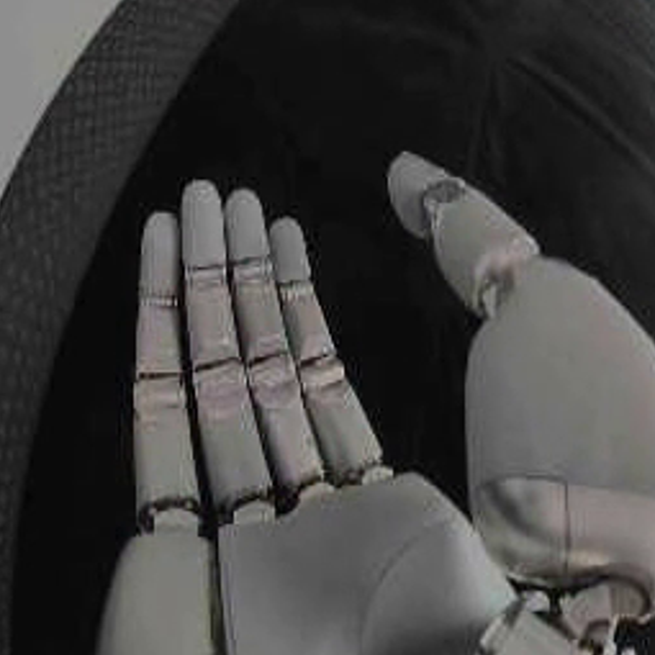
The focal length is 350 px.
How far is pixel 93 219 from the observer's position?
0.206 meters

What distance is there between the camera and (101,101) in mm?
167

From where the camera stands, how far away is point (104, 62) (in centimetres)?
15.4

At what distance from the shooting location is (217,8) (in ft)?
0.762

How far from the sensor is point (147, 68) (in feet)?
0.635

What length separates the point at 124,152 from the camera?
0.696 ft

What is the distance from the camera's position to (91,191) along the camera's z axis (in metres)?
0.192
